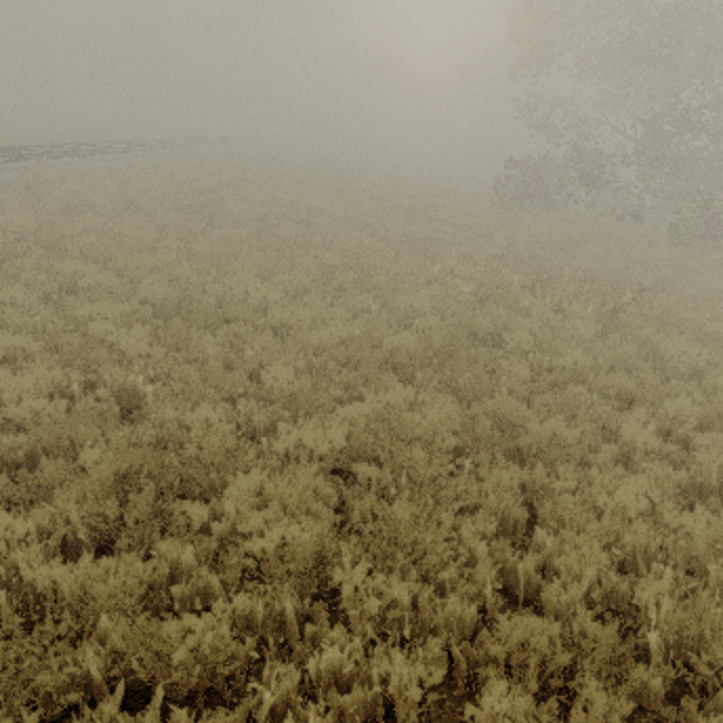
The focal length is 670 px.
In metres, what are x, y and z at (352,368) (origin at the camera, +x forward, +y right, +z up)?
(9.16, -0.06, -0.07)

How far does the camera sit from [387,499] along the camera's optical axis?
648 cm

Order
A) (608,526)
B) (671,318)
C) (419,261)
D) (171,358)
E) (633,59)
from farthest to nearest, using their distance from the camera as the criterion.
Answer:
1. (633,59)
2. (419,261)
3. (671,318)
4. (171,358)
5. (608,526)

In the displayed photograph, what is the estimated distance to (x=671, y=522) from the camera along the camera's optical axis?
6207 millimetres

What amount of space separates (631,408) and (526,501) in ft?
9.84

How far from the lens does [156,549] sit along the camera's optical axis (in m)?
5.45

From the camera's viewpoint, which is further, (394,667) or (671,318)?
(671,318)

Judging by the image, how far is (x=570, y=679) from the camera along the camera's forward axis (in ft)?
15.0

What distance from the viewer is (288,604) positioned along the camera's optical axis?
479cm

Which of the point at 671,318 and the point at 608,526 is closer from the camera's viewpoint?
the point at 608,526

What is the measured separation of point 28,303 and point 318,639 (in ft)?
26.6

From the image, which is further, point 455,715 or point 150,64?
point 150,64

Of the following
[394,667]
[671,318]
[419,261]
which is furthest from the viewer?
[419,261]

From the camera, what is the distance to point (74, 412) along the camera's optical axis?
714 cm

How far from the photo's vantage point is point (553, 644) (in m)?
4.69

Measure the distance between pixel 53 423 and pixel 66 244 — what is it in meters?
9.06

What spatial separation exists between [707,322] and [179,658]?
11672 millimetres

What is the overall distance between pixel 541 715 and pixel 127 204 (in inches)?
721

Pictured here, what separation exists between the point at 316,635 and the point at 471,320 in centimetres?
712
